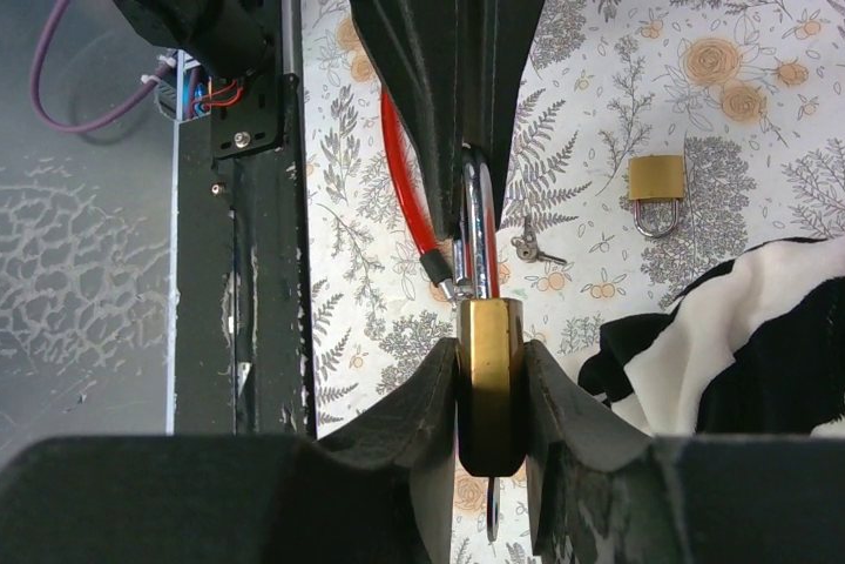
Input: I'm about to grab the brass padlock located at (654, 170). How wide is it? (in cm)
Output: It's about 3.6 cm across.
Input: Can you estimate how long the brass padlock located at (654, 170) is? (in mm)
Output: Best guess, 57 mm.
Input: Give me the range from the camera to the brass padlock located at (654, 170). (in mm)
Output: That's 351 mm.
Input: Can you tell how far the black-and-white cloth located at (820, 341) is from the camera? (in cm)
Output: The camera is 23.3 cm from the black-and-white cloth located at (820, 341).
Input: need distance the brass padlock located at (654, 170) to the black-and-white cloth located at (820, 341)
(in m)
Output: About 0.163 m, straight-line.
